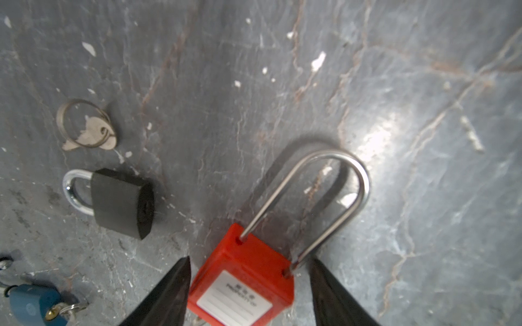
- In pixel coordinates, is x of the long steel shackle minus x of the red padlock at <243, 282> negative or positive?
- Positive
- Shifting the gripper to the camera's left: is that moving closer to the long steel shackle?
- No
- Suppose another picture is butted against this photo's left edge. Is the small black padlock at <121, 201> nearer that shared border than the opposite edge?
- Yes
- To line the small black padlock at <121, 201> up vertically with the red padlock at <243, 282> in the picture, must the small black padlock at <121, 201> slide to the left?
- No
